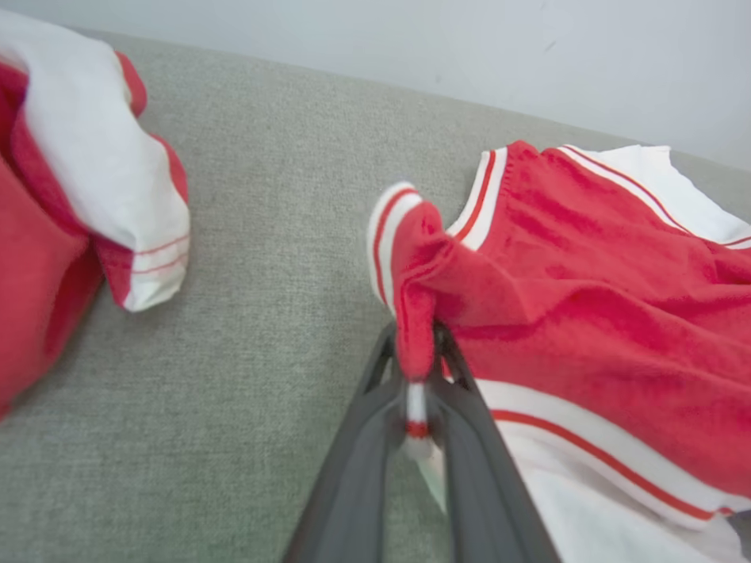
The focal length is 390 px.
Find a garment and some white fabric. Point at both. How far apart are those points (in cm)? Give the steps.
Garment: at (676, 407), depth ≈ 14.2 cm
White fabric: at (109, 163), depth ≈ 9.6 cm
Offset in the image plane ≈ 19.1 cm
Depth offset = 14.2 - 9.6 = 4.6 cm
Straight-line distance = √(offset in the image plane² + depth offset²) = √(19.1² + 4.6²) = 19.6 cm
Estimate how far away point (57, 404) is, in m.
0.10
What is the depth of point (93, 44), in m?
0.12
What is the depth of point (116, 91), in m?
0.10
